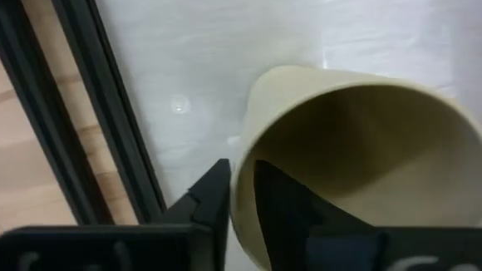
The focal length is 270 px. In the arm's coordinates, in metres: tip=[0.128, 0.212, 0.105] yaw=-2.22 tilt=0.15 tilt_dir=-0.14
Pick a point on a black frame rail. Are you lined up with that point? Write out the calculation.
Black frame rail: at (104, 96)
Spot straight below the gripper: (242, 119)
Error right in the image ≈ -0.104 m
Error up in the image ≈ 0.019 m
Image right, in the arm's axes = (cos(yaw), sin(yaw)) = (cos(-2.22), sin(-2.22)) = (-0.605, -0.797)
Image up, in the arm's axes = (-sin(yaw), cos(yaw)) = (0.797, -0.605)
Move = error right × image right + error up × image up = -0.104 × (-0.605, -0.797) + 0.019 × (0.797, -0.605) = (0.078, 0.071) m
Target = tip + move = (0.128, 0.212) + (0.078, 0.071) = (0.206, 0.283) m
Length of the move = √(0.078² + 0.071²) = 0.105 m
Lined up (within 0.02 m)? 0.105 ≥ 0.02, so no
